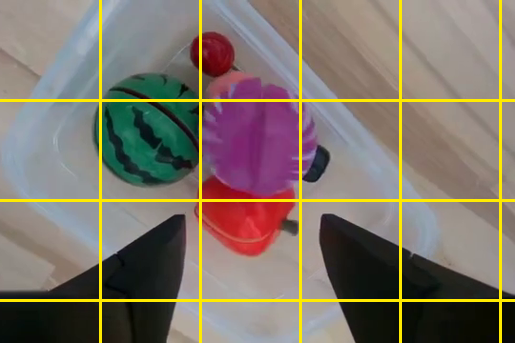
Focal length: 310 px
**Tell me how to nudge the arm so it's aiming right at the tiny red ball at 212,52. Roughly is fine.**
2 cm left, 6 cm up.

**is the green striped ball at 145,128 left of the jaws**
Yes.

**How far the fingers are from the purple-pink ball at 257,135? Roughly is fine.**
Approximately 4 cm.

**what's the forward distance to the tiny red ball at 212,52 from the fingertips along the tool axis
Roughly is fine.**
Approximately 9 cm.

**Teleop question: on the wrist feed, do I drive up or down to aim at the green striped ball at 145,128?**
Up.

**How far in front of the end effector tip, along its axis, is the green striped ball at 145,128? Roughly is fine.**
Approximately 5 cm.

